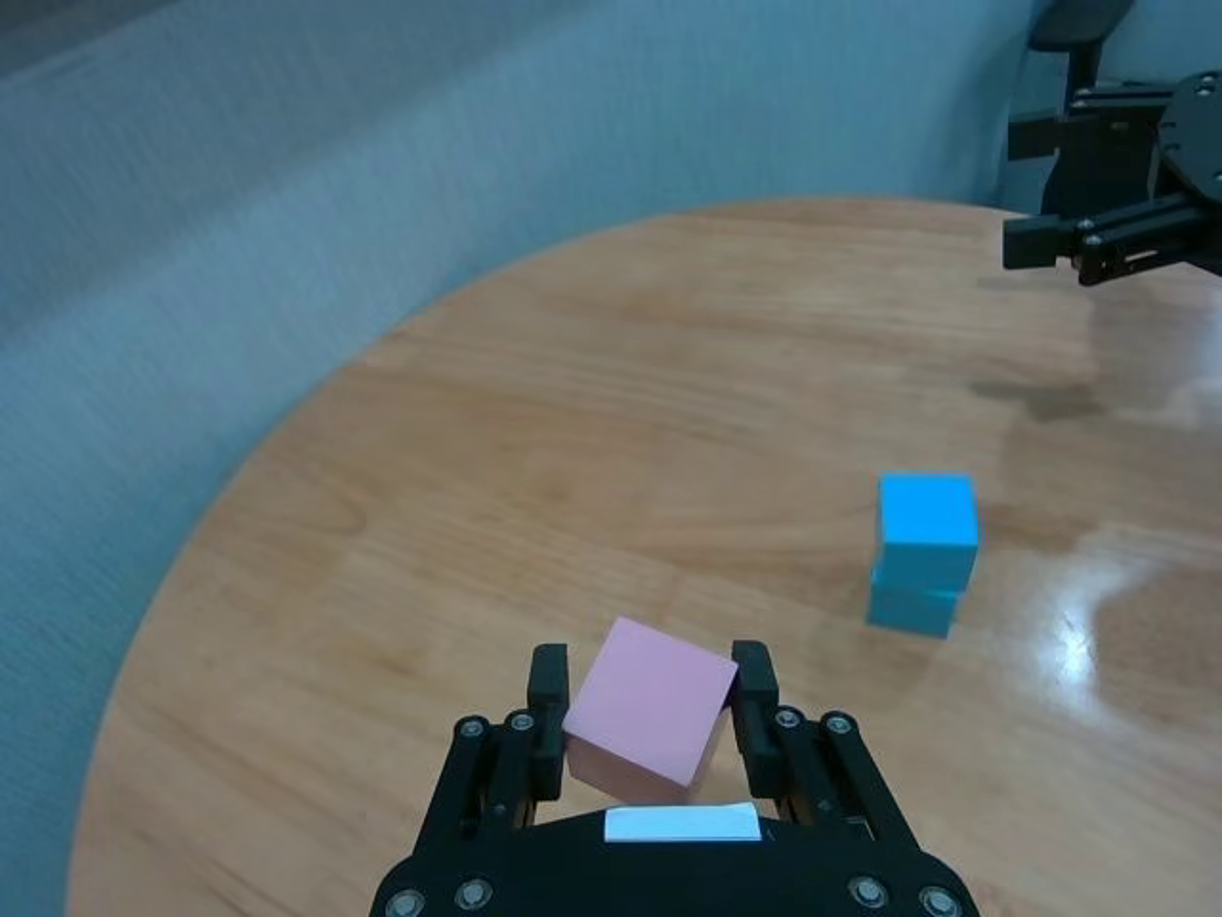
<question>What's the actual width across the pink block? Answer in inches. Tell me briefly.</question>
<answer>The real-world width of the pink block is close to 1.2in.</answer>
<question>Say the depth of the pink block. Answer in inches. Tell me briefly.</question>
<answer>Relative to the camera, the pink block sits at a depth of 6.3in.</answer>
